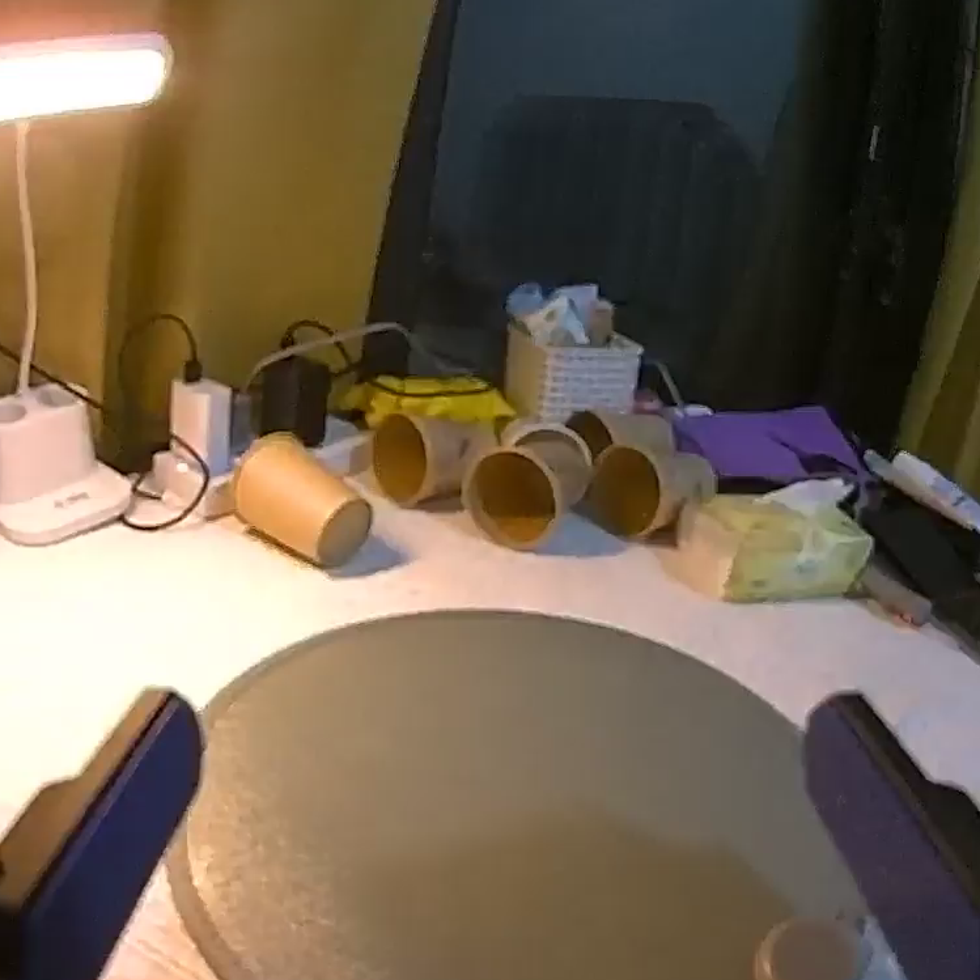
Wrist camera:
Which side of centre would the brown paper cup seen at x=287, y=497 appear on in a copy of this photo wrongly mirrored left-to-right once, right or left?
right
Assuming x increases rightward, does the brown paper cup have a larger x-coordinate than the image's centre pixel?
no
